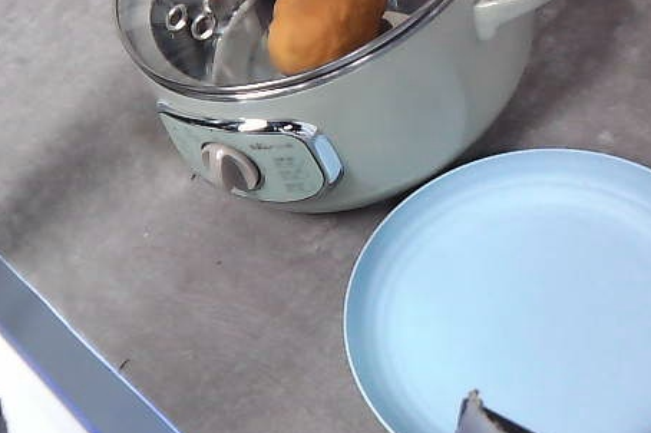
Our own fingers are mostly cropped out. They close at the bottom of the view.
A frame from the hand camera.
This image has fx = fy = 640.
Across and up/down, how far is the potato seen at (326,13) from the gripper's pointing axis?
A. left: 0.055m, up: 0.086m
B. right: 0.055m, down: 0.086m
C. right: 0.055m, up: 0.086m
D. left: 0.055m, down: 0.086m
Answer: C
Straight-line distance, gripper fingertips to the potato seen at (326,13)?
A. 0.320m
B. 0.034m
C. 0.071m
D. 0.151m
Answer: A
